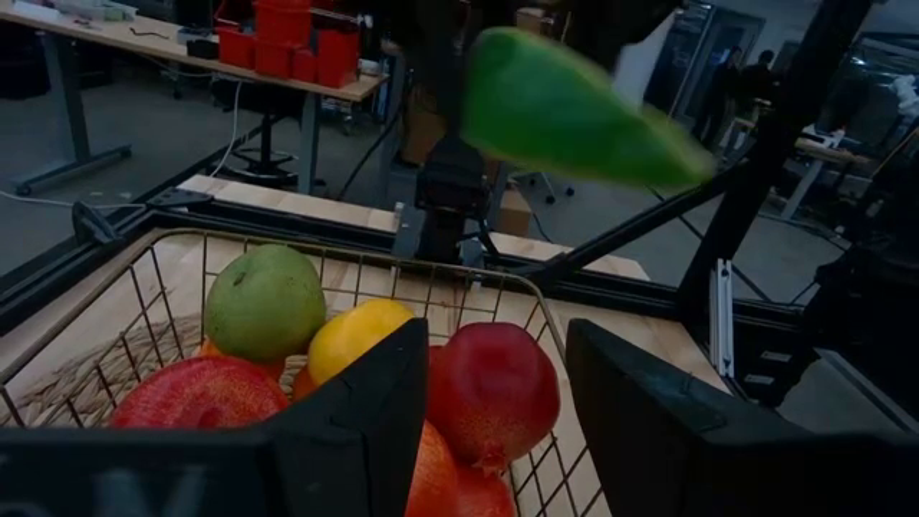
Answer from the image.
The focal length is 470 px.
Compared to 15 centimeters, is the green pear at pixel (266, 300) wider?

Nope.

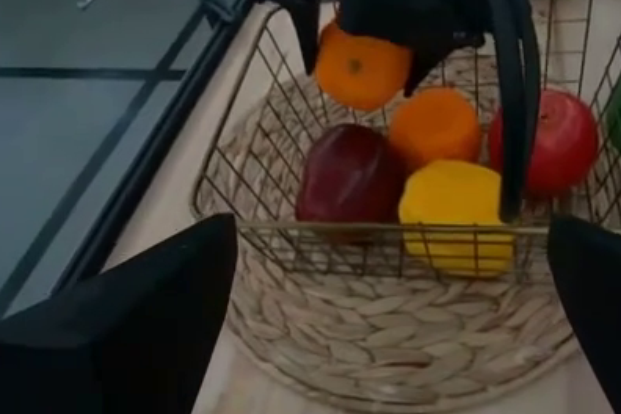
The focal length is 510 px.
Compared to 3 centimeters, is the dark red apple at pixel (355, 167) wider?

Yep.

